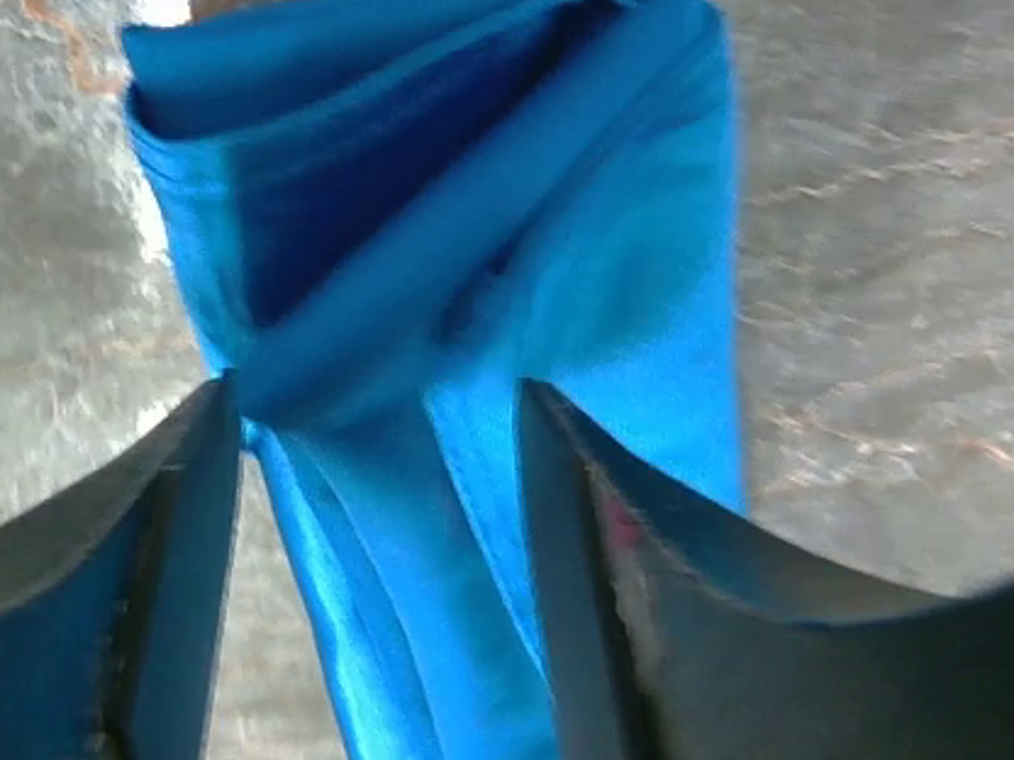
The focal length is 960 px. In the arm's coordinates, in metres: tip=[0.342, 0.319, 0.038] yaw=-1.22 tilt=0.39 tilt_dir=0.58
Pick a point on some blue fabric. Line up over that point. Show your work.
Blue fabric: pixel (447, 186)
Where the gripper would land: (378, 400)
Gap right in the picture ≈ 0.009 m
Gap up in the picture ≈ 0.034 m
Picture right, in the arm's axes = (cos(yaw), sin(yaw)) = (cos(-1.22), sin(-1.22)) = (0.344, -0.939)
Picture up, in the arm's axes = (-sin(yaw), cos(yaw)) = (0.939, 0.344)
Move = gap right × picture right + gap up × picture up = 0.009 × (0.344, -0.939) + 0.034 × (0.939, 0.344) = (0.035, 0.003) m
Goal = tip + move = (0.342, 0.319) + (0.035, 0.003) = (0.377, 0.322) m
Length of the move = √(0.035² + 0.003²) = 0.035 m
Already lined up (within 0.02 m)? 0.035 ≥ 0.02, so no
